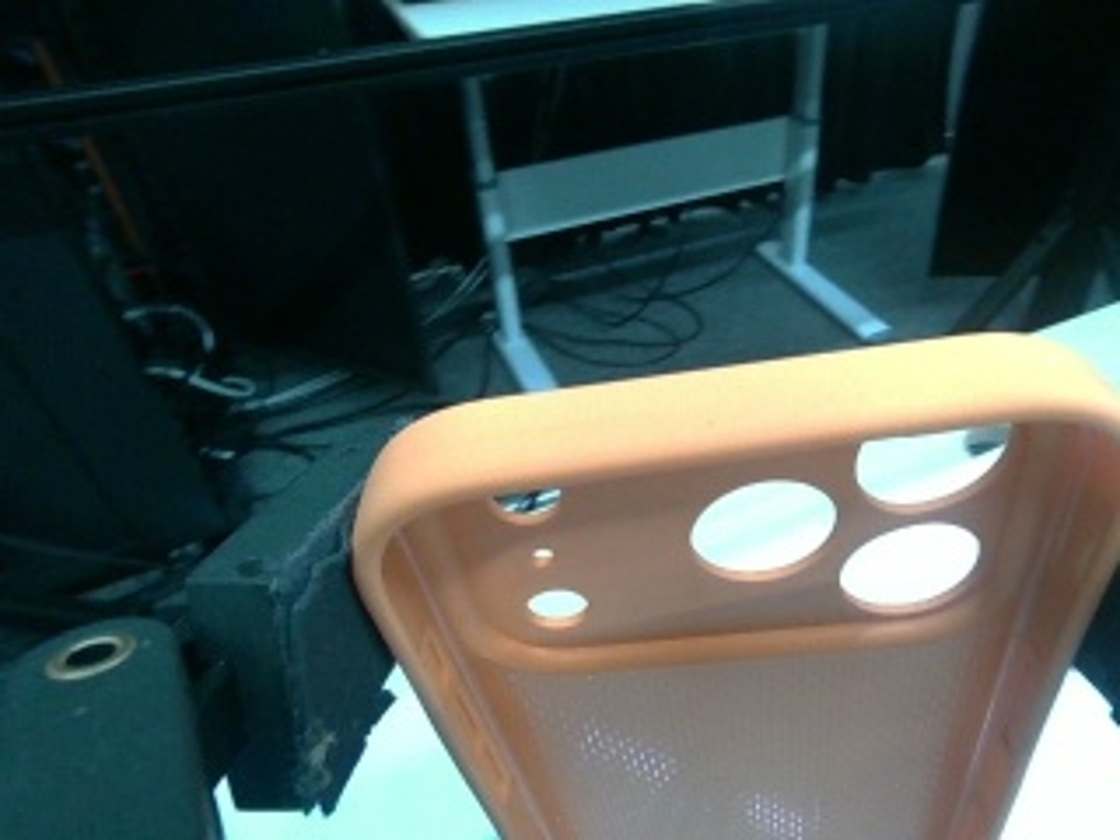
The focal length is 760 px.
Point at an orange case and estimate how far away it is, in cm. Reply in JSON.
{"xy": [743, 705], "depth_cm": 9.5}
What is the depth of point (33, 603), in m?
1.037
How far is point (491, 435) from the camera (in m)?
0.068
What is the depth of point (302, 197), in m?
1.210
